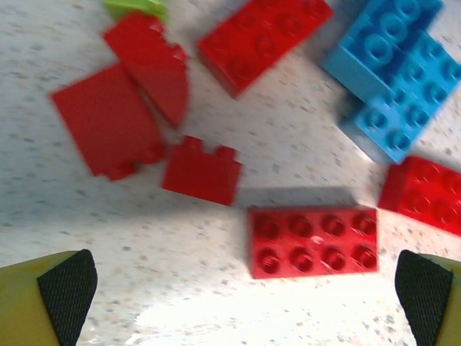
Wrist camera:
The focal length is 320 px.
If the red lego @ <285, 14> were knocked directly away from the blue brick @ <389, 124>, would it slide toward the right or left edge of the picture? Left
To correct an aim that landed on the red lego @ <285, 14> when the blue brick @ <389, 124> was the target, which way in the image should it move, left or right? Right
